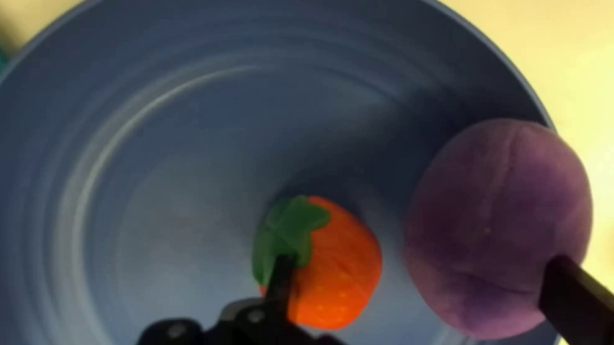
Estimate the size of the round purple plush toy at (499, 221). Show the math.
Actual size ≈ 7.6 cm
Endpoints: (439, 316), (556, 134)
Size in pixels = √((556 - 439)² + (316 - 134)²) = 216 px
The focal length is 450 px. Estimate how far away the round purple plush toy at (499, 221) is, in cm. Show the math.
Depth = focal length · actual size / size in pixels = 450 · 7.6 / 216 = 15.8 cm
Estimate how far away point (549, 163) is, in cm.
14.8
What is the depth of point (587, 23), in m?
0.192
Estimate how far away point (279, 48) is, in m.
0.180
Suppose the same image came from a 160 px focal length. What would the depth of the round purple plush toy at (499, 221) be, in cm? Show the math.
Depth = focal length · actual size / size in pixels = 160 · 7.6 / 216 = 5.6 cm
